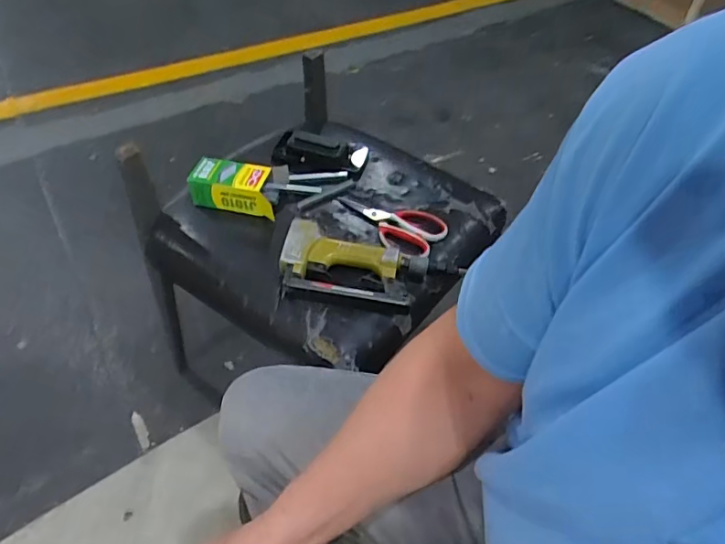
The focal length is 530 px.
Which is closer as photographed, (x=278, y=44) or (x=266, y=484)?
(x=266, y=484)

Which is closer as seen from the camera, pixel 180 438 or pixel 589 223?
pixel 589 223

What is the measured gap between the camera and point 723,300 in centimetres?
21.6

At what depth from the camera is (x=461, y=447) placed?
43.5 cm

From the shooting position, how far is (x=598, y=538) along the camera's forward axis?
0.917ft

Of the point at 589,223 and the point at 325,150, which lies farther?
the point at 325,150

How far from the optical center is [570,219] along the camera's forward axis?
0.282m

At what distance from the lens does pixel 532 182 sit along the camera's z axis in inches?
68.94

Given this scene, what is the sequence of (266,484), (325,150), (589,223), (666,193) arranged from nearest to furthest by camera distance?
(666,193), (589,223), (266,484), (325,150)

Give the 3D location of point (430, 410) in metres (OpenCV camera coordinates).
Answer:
(0.054, 0.111, 0.428)

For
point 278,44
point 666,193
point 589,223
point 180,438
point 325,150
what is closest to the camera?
point 666,193

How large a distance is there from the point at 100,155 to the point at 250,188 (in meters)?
1.083

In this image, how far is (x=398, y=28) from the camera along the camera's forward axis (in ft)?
7.710

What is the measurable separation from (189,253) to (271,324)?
18.9 centimetres

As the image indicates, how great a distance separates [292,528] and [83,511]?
2.396ft

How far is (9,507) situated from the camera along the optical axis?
0.975m

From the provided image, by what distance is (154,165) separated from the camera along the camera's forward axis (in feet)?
5.770

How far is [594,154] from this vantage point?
26.2cm

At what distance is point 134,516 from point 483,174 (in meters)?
1.328

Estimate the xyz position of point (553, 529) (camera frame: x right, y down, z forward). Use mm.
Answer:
(114, 154, 318)

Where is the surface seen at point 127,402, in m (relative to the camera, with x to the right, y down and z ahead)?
(-0.503, 0.280, 1.142)

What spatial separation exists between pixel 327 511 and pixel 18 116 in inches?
74.65

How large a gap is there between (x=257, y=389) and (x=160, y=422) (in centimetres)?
61.1
